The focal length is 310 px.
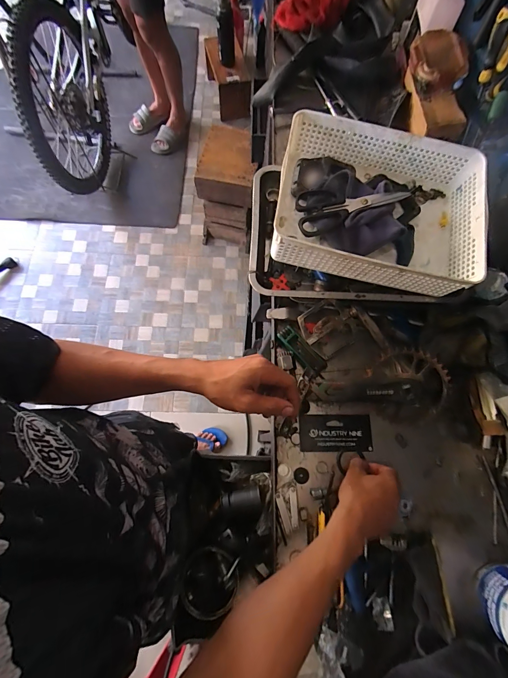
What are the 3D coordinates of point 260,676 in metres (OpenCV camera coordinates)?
(0.006, 0.312, 0.288)

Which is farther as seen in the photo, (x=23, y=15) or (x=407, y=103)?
(x=23, y=15)

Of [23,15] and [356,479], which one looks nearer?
[356,479]

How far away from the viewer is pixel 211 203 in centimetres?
140.4

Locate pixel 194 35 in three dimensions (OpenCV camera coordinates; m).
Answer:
(-0.402, -2.034, 2.088)

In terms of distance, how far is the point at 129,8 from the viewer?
130.8cm

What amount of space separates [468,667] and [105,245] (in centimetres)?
185.3

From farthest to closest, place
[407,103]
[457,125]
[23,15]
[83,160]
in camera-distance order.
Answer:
1. [83,160]
2. [23,15]
3. [407,103]
4. [457,125]

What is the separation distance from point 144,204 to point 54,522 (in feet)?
5.836

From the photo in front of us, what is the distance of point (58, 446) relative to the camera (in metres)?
0.259

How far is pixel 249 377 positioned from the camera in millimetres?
382

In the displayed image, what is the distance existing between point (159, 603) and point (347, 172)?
0.711m

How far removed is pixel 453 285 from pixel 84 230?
171.6 cm

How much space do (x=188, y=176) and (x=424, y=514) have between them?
1816 millimetres

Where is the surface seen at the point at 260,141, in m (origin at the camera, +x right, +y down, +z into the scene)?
(0.025, -0.727, 1.143)

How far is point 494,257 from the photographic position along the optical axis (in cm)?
56.0

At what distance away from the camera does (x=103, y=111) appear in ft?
5.111

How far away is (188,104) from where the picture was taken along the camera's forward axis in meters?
2.020

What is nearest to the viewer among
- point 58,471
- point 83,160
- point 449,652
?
point 58,471

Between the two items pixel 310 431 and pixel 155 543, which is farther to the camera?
pixel 310 431

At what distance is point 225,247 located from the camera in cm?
164.3

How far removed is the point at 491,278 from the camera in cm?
53.3

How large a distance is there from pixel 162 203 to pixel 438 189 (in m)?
1.501
